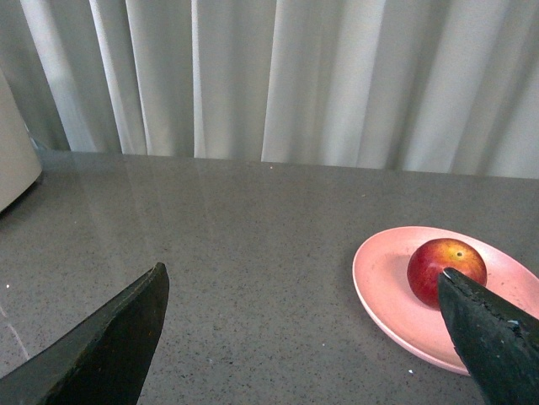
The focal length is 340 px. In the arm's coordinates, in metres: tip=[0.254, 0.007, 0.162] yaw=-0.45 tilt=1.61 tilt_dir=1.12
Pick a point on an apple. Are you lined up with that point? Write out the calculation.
Apple: pixel (440, 253)
Going straight down, the gripper lands: below the picture
Gap right in the picture ~ 0.184 m
Gap up in the picture ~ 0.220 m
Picture right, in the arm's axes = (cos(yaw), sin(yaw)) = (cos(-0.45), sin(-0.45)) = (0.900, -0.435)
Picture up, in the arm's axes = (-sin(yaw), cos(yaw)) = (0.435, 0.900)
Move = gap right * picture right + gap up * picture up = 0.184 * (0.900, -0.435) + 0.220 * (0.435, 0.900) = (0.261, 0.118) m
Goal = tip + move = (0.254, 0.007) + (0.261, 0.118) = (0.515, 0.125) m
Distance to move = sqrt(0.261**2 + 0.118**2) = 0.286 m
Lined up (within 0.02 m)? 0.286 >= 0.02, so no
